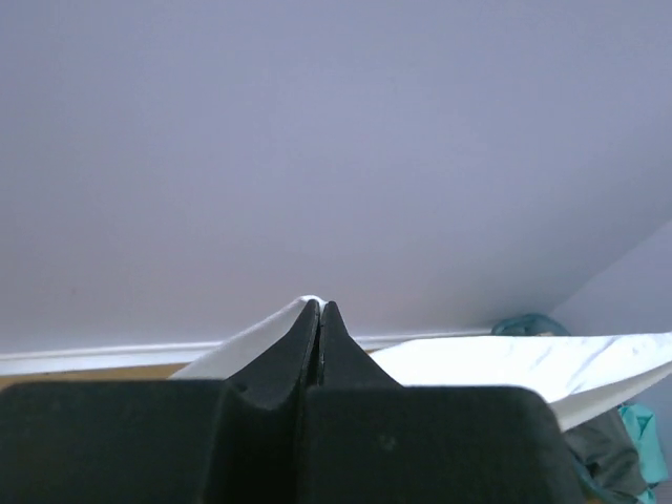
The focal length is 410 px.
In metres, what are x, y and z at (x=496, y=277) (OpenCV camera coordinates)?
(0.297, 0.039, 0.774)

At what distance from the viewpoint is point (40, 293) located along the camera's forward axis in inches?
19.15

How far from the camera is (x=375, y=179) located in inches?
19.64

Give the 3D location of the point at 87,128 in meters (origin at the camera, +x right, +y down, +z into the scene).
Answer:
(-0.220, -0.112, 0.356)

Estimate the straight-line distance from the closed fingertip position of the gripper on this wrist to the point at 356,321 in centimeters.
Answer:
61.1

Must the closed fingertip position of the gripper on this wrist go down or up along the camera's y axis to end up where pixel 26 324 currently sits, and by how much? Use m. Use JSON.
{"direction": "down", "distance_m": 0.068}

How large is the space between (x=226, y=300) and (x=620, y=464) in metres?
0.72

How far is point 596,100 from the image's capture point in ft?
1.64

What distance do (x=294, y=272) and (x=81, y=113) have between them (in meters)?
0.33

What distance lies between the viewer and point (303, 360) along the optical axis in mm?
91

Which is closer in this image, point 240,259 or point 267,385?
point 267,385

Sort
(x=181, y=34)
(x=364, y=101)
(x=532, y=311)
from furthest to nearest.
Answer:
(x=532, y=311) > (x=364, y=101) > (x=181, y=34)

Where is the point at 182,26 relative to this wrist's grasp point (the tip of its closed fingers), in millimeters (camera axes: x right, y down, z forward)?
(-116, -199, 169)

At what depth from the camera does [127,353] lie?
1.996ft

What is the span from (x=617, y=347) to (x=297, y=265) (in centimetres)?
38.9

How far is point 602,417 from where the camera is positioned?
2.401 ft

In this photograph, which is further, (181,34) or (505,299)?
(505,299)

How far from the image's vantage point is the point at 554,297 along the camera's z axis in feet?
3.04

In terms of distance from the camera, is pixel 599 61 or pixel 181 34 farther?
pixel 599 61

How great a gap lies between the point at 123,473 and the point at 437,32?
430 millimetres

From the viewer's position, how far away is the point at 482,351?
37.0cm

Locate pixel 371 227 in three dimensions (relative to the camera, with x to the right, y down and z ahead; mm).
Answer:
(44, -41, 564)

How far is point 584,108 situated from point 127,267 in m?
0.59

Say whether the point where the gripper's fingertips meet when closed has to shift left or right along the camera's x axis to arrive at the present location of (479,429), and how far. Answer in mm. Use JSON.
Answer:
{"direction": "right", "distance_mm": 17}

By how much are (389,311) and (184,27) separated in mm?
562

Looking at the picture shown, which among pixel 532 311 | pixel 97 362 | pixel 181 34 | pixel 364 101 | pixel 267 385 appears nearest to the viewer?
pixel 267 385

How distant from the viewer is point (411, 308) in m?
0.77
